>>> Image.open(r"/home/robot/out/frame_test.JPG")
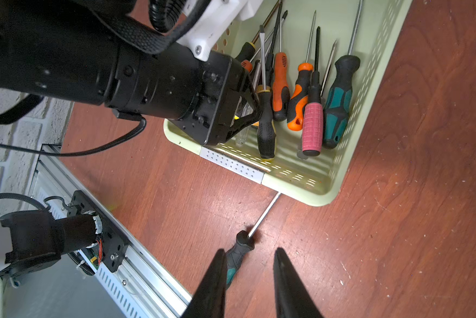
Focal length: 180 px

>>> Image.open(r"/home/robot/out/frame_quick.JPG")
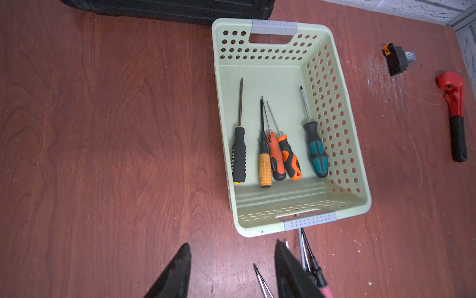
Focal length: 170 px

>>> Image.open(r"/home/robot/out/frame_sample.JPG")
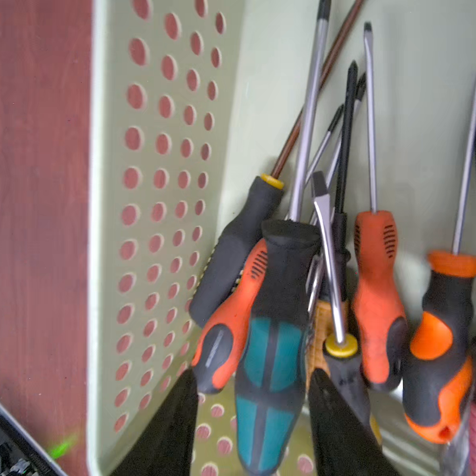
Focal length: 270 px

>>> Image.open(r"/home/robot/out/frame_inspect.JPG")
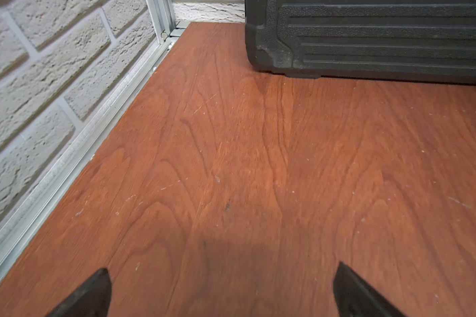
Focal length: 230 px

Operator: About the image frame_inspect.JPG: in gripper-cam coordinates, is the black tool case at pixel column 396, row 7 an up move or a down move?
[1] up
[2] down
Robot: 1
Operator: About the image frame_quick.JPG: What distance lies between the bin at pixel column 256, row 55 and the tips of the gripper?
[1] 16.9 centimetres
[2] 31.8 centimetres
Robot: 2
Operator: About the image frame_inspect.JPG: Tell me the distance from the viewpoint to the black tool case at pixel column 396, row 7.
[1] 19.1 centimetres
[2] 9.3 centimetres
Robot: 1
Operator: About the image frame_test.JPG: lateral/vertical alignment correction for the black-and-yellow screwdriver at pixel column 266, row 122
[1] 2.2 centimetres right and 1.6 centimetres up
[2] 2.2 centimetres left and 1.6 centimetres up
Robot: 1
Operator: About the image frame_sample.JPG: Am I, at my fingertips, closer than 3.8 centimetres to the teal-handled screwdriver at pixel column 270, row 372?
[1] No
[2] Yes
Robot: 2
